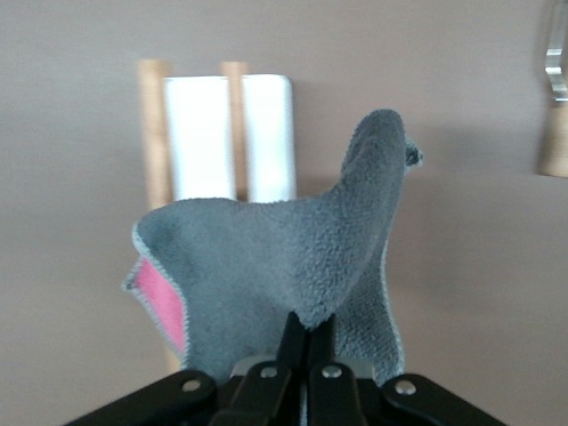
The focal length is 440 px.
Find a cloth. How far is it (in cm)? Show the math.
Pixel: (219, 274)
Endpoints: (135, 244), (386, 246)
Apparent size = √((386 - 135)² + (246 - 244)²) = 251 px
Real size ≈ 9.6 cm
Depth = focal length · real size / apparent size = 440 · 9.6 / 251 = 16.8 cm
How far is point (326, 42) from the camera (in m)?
0.375
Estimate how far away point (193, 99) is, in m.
0.371
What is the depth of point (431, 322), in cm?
42.2
